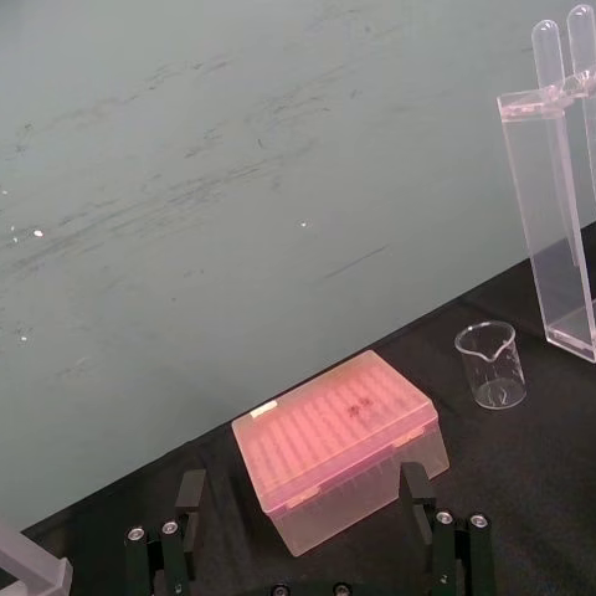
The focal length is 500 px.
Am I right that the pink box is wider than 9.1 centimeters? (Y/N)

Y

